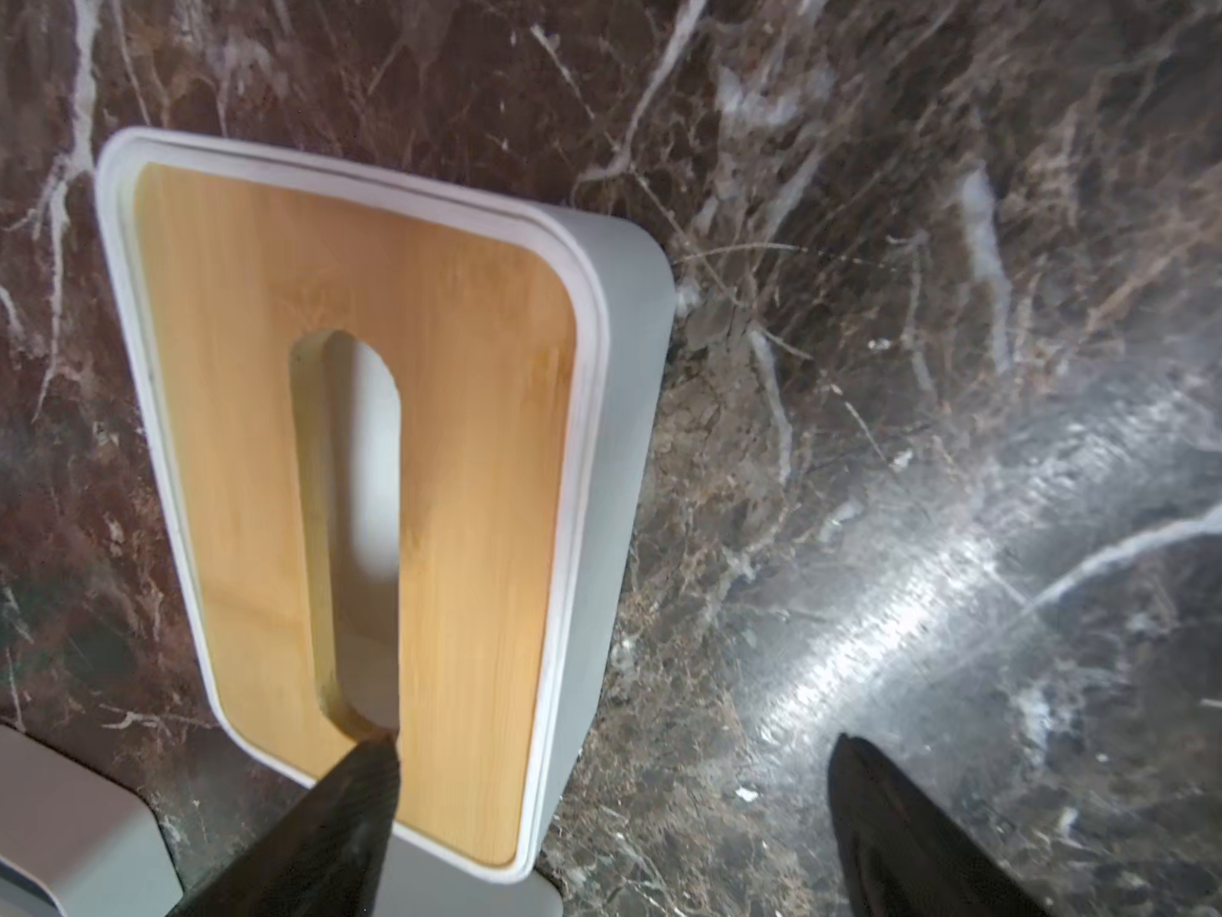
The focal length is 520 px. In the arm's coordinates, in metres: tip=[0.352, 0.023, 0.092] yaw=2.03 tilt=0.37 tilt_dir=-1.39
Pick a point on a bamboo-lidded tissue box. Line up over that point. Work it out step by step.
Bamboo-lidded tissue box: pixel (396, 344)
Where the gripper would land: (698, 550)
Error right in the picture ≈ -0.054 m
Error up in the picture ≈ 0.066 m
Picture right, in the arm's axes = (cos(yaw), sin(yaw)) = (cos(2.03), sin(2.03)) = (-0.443, 0.896)
Picture up, in the arm's axes = (-sin(yaw), cos(yaw)) = (-0.896, -0.443)
Move = error right · picture right + error up · picture up = -0.054 · (-0.443, 0.896) + 0.066 · (-0.896, -0.443) = (-0.035, -0.078) m
Target = tip + move = (0.352, 0.023) + (-0.035, -0.078) = (0.317, -0.055) m
Length of the move = √((-0.035)² + (-0.078)²) = 0.085 m
Lined up to begin with (within 0.02 m)? 0.085 ≥ 0.02, so no
